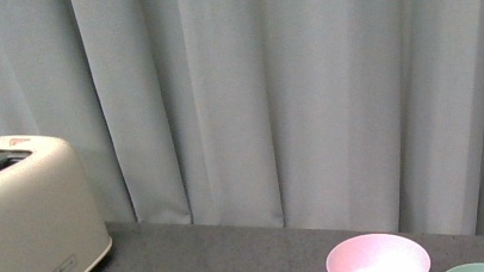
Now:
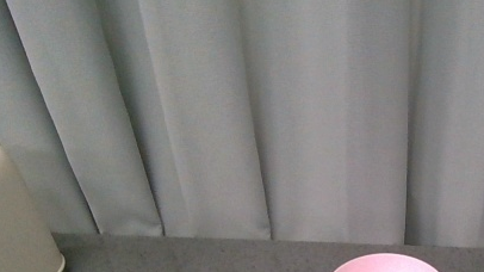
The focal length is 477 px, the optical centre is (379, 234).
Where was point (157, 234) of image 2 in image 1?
[187, 222]
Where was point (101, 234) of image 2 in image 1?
[140, 222]
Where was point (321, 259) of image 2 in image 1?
[326, 242]
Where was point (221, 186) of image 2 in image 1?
[242, 180]
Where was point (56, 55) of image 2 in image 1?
[114, 70]
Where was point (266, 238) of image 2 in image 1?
[280, 225]
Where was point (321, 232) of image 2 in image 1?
[326, 220]
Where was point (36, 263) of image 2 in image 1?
[91, 238]
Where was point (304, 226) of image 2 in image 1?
[312, 215]
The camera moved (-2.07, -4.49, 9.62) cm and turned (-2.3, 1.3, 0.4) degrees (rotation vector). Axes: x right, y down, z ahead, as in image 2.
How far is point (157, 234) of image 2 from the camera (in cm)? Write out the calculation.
Same point in image 1: (187, 222)
Lens distortion: small
Without the rotation = (187, 222) rotated by (2.3, -1.3, -0.4) degrees = (174, 204)
Shift in y = 204 - 234 = -30 px
Pixels from centre = 204 - 234 = -30 px
Depth = (focal length * move down - pixels from centre * move ahead) / shift = (477 * (-4.49) - (-30) * 9.62) / (-30) = (-2141.73 - (-288.6)) / (-30) = -1853.13 / (-30) = 61.8 cm
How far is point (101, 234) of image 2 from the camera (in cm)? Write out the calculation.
Same point in image 1: (140, 222)
Lens distortion: small
Without the rotation = (140, 222) rotated by (2.3, -1.3, -0.4) degrees = (126, 204)
Shift in y = 204 - 234 = -30 px
Pixels from centre = 204 - 234 = -30 px
Depth = (focal length * move down - pixels from centre * move ahead) / shift = (477 * (-4.49) - (-30) * 9.62) / (-30) = (-2141.73 - (-288.6)) / (-30) = -1853.13 / (-30) = 61.8 cm
